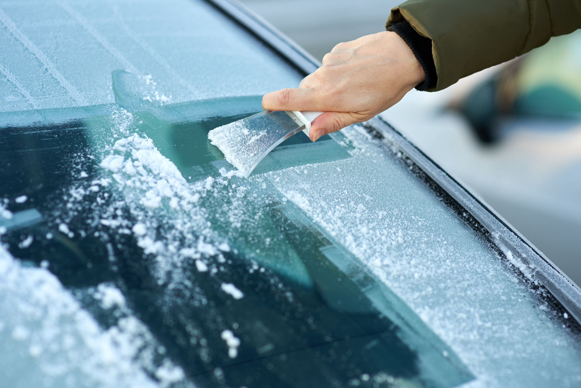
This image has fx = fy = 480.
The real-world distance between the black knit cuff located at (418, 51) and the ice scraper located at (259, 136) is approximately 171 millimetres.
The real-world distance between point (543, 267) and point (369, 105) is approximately 201 millimetres.
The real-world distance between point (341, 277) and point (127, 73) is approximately 277 millimetres.
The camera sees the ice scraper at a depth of 412 millimetres.
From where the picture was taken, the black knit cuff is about 444 millimetres away.
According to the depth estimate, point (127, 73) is 444 millimetres from the camera.
